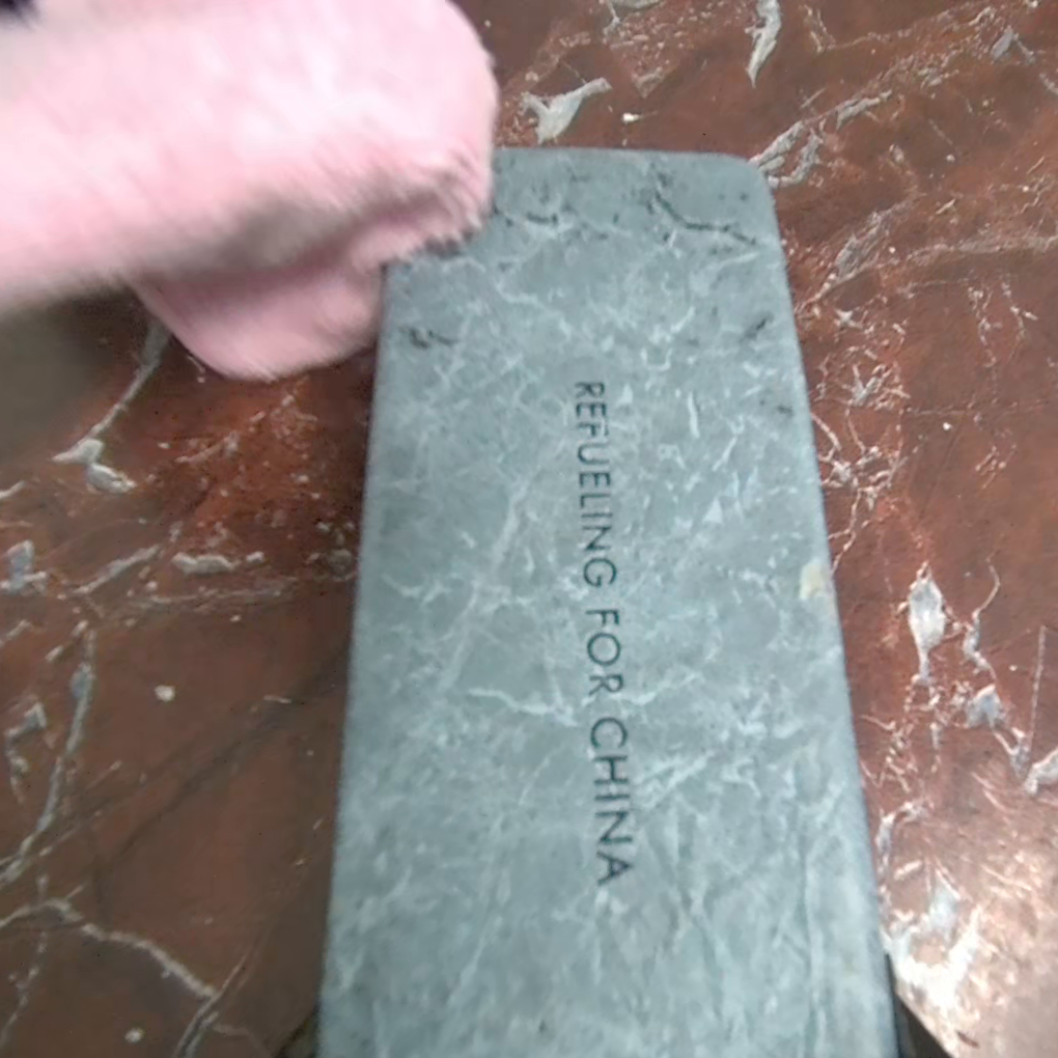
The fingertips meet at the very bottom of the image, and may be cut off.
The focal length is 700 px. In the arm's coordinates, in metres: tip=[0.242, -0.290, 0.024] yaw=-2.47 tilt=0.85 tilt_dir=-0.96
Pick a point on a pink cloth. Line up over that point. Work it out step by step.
Pink cloth: at (213, 152)
Spot straight below the gripper: (610, 1012)
Gap right in the image ≈ -0.053 m
Gap up in the image ≈ 0.096 m
Image right, in the arm's axes = (cos(yaw), sin(yaw)) = (cos(-2.47), sin(-2.47)) = (-0.783, -0.622)
Image up, in the arm's axes = (-sin(yaw), cos(yaw)) = (0.622, -0.783)
Move = gap right * image right + gap up * image up = -0.053 * (-0.783, -0.622) + 0.096 * (0.622, -0.783) = (0.101, -0.042) m
New position = tip + move = (0.242, -0.290) + (0.101, -0.042) = (0.343, -0.332) m
Distance to move = sqrt(0.101^2 + (-0.042)^2) = 0.109 m
Already lined up (within 0.02 m)? 0.109 >= 0.02, so no
